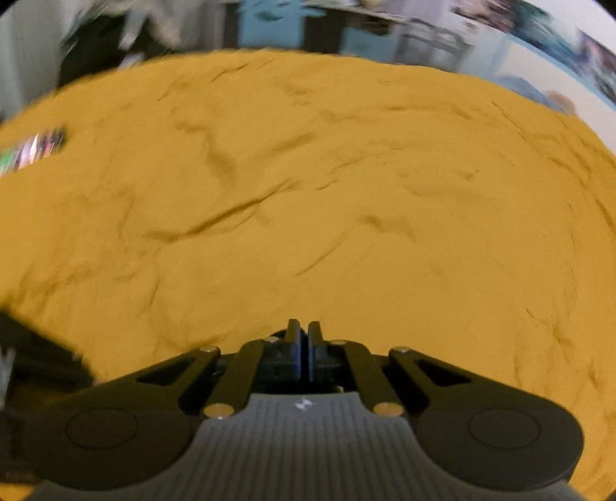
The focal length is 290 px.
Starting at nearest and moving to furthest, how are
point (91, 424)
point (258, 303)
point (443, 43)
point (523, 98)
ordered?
point (91, 424)
point (258, 303)
point (523, 98)
point (443, 43)

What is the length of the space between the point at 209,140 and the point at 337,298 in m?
0.25

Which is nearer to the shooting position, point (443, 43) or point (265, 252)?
point (265, 252)

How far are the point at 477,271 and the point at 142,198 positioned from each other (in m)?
0.34

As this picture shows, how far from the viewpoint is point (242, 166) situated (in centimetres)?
29.1

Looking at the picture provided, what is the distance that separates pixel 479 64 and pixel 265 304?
5.714 ft

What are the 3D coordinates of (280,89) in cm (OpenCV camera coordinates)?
(-4.0, -28.3, 42.4)

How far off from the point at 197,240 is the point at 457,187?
329mm

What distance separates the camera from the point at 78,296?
175 millimetres

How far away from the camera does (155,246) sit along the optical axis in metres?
0.22

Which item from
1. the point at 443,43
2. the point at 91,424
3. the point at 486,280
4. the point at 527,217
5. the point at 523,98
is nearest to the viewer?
the point at 91,424

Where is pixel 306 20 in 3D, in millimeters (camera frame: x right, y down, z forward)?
(16, -1438, 1296)

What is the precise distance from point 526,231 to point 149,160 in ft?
1.67

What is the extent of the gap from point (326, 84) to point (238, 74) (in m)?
0.16

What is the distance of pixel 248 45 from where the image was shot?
1338 millimetres

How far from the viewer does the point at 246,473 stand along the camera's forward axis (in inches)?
1.60

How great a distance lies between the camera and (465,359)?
0.19 m

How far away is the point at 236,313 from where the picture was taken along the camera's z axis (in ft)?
0.63

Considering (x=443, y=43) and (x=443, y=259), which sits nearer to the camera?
(x=443, y=259)

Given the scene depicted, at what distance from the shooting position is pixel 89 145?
0.984 ft

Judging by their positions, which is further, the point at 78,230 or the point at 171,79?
the point at 171,79

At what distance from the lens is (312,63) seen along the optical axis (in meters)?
0.49

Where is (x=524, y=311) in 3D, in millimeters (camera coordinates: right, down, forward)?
(229, 55, 230)
